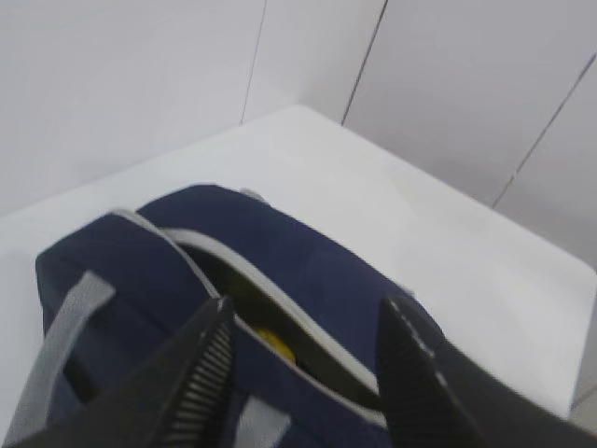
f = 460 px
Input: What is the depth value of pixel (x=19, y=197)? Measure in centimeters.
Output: approx. 45.5cm
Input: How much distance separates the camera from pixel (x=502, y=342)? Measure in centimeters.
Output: approx. 50.0cm
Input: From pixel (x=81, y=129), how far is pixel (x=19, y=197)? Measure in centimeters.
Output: approx. 8.9cm
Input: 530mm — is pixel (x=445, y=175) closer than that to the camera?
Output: no
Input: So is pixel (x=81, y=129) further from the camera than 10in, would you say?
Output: yes
